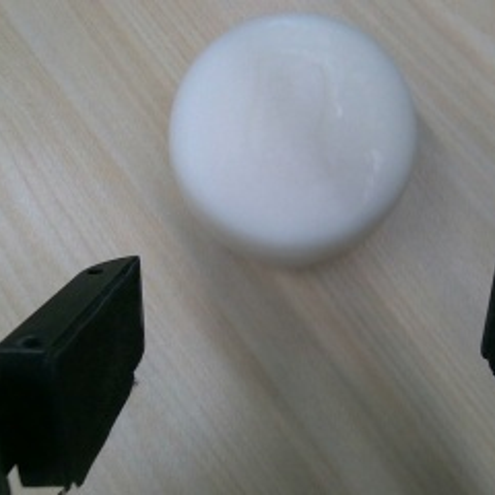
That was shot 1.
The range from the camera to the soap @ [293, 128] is 4 inches.
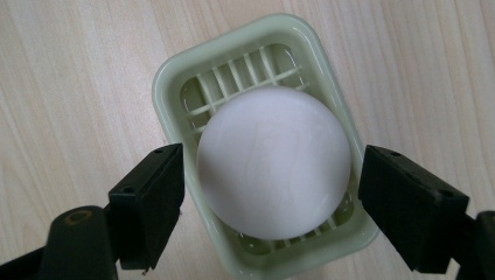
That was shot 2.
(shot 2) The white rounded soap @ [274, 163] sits 4 inches from the camera.
